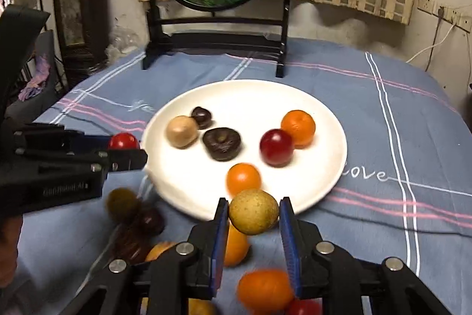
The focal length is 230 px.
Q: How wide do my fingers need to spread to hold the larger dark red fruit at pixel x=276, y=146? [inches]
A: 1.5 in
Q: Is the larger dark red fruit at pixel x=276, y=146 nearer to the camera than the black stand at pixel x=161, y=42, or the other way round?
A: the larger dark red fruit
Q: What is the distance between the camera and the small orange at pixel x=297, y=123? [inches]
A: 11.0 in
Q: Estimate how far from the lens the white plate is. [inches]
A: 10.2 in
